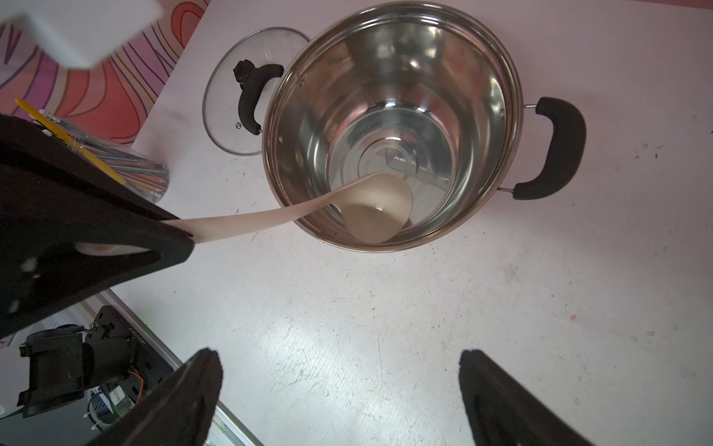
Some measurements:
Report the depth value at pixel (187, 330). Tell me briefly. Depth: 40.9 cm.
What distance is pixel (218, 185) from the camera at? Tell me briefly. 45.2 cm, roughly.
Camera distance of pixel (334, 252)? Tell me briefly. Close to 36.5 cm.
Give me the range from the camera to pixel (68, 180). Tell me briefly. 10.0 cm from the camera.
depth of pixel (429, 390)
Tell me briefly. Around 29.9 cm.
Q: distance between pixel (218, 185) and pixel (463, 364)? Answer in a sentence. I'd say 46.3 cm.
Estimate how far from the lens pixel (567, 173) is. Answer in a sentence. It's 19.7 cm away.
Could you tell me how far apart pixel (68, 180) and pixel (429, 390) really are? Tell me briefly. ~35.5 cm
